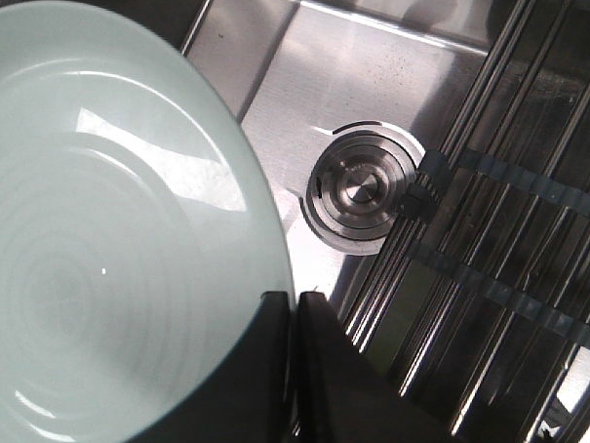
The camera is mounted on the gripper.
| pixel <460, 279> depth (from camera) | 29.5 cm |
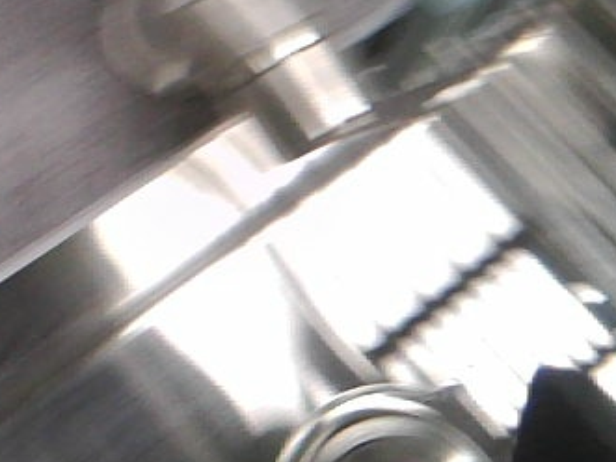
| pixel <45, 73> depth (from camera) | 31.4 cm |
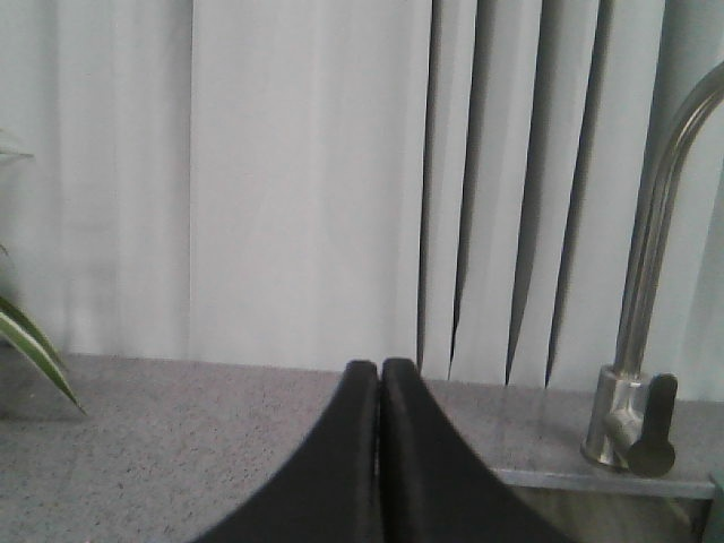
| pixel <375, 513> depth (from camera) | 6.1 cm |
